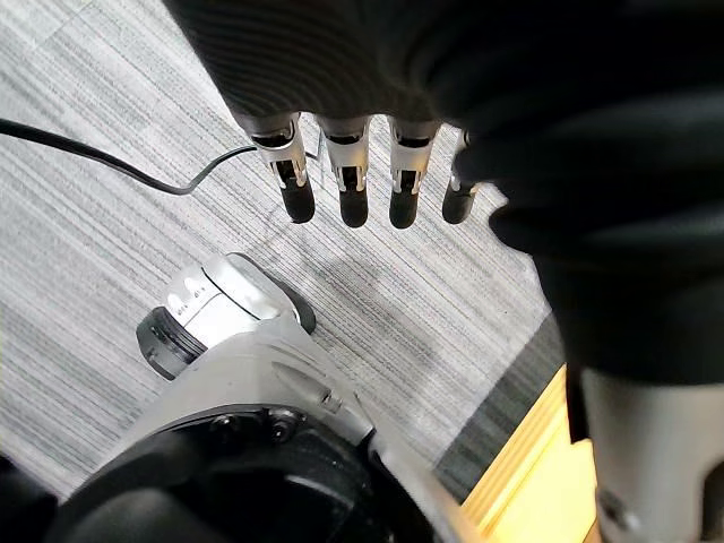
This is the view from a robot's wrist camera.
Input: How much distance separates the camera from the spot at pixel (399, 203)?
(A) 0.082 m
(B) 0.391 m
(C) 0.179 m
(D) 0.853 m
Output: C
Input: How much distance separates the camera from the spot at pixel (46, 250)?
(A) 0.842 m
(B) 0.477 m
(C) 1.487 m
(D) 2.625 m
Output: B
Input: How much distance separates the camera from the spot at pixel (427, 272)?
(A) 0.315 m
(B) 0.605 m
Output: B
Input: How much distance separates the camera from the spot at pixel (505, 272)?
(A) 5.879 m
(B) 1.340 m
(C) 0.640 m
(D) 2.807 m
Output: C
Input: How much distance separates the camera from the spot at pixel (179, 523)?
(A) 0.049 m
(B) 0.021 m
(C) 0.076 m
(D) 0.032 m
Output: C
